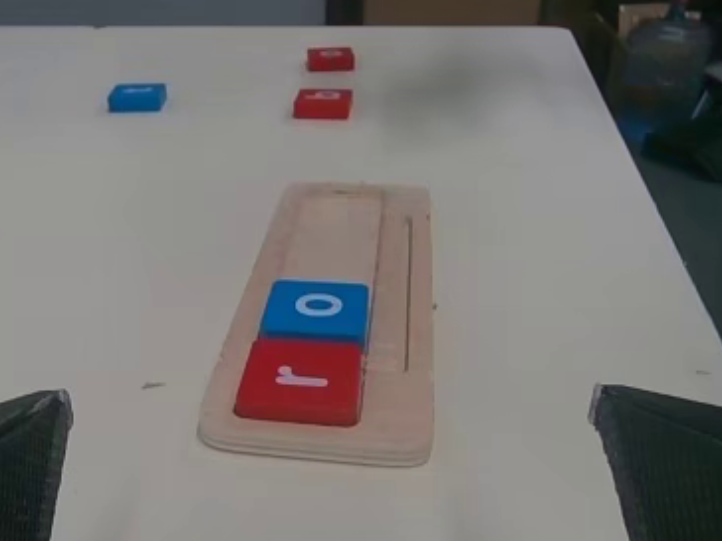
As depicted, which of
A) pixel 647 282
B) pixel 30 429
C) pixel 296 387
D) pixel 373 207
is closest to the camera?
pixel 30 429

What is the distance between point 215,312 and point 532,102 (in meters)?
0.286

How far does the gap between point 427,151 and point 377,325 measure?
0.175 meters

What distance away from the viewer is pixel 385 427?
0.204 meters

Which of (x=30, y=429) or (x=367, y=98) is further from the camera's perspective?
(x=367, y=98)

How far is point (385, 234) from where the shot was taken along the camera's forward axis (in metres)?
0.307

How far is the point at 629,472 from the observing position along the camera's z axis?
96mm

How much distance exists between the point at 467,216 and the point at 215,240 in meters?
0.105

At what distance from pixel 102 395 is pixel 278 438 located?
0.187ft

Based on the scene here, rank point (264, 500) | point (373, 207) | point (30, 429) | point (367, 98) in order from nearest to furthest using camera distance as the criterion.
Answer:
point (30, 429)
point (264, 500)
point (373, 207)
point (367, 98)

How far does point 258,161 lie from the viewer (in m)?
0.390

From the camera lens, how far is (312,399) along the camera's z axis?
0.674 ft

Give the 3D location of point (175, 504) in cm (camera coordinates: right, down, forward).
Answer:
(-4.4, 5.6, 18.0)

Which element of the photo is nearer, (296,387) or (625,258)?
(296,387)

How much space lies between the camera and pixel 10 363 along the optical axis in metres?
0.229

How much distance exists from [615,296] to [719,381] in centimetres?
5.1

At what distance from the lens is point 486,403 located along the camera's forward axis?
0.730 feet

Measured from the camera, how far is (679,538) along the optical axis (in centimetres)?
8.5

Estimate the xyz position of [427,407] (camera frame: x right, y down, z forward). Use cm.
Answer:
(1.8, 3.7, 21.3)

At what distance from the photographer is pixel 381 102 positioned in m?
0.480

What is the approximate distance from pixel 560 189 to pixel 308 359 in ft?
0.604

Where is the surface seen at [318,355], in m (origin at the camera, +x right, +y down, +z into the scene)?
(-0.012, 0.025, 0.224)
